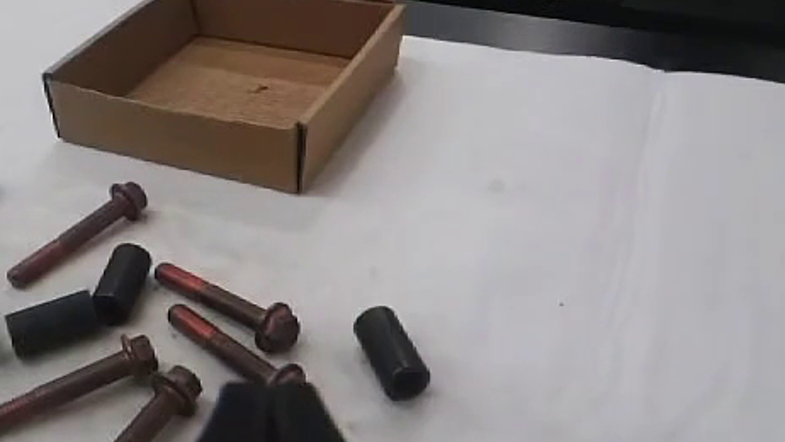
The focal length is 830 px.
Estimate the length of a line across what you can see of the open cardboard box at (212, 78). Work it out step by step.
Physical size ≈ 17.3 cm
Endpoints: (62, 58), (372, 101)
Apparent size = sqrt((372 - 62)^2 + (101 - 58)^2) = 313 px
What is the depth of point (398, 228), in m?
0.39
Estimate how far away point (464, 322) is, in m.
0.34
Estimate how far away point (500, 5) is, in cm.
214.9
